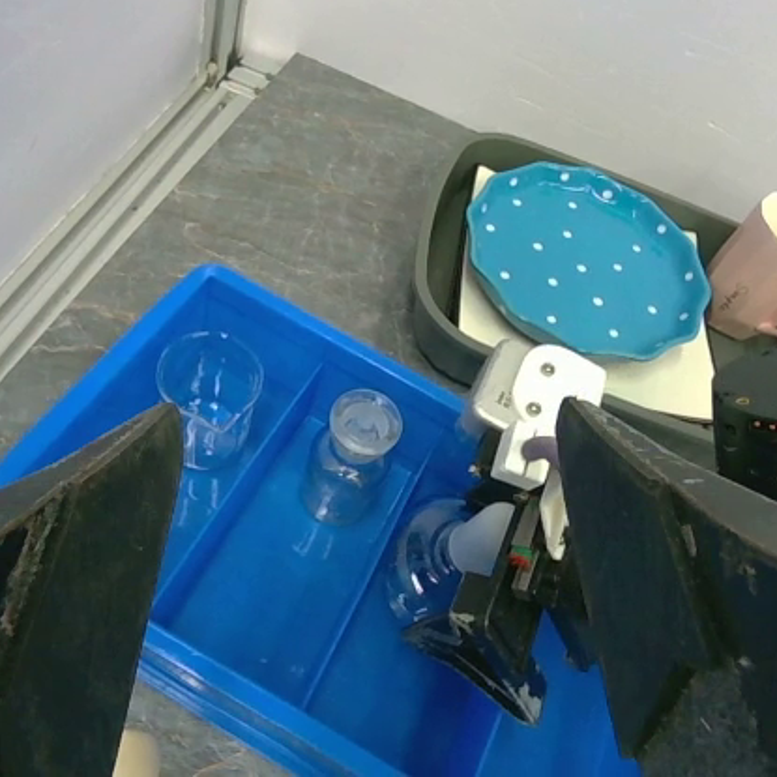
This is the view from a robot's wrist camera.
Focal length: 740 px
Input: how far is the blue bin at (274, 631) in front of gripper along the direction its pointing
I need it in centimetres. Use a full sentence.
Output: The fingertips would come level with the blue bin at (274, 631) after a forward move of 4.6 cm.
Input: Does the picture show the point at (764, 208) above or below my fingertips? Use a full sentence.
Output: In the picture, the point at (764, 208) is above the fingertips.
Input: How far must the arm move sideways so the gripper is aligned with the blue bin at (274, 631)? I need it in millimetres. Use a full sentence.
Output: To be in line with the blue bin at (274, 631), the fingertips should slide 54 mm to the left.
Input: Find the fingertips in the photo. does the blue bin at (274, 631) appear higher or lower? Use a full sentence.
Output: In the photo, the blue bin at (274, 631) appears lower than the fingertips.
